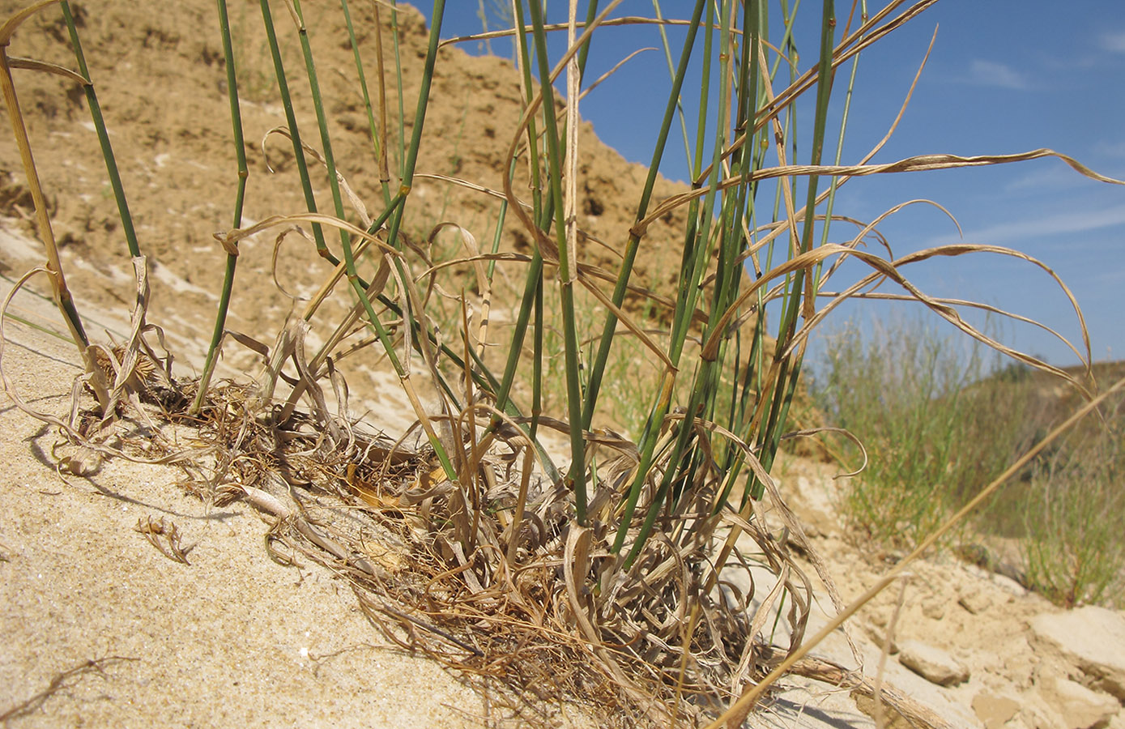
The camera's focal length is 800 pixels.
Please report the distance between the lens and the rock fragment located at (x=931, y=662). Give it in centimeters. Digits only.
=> 93.8
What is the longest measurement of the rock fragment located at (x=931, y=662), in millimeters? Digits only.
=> 90
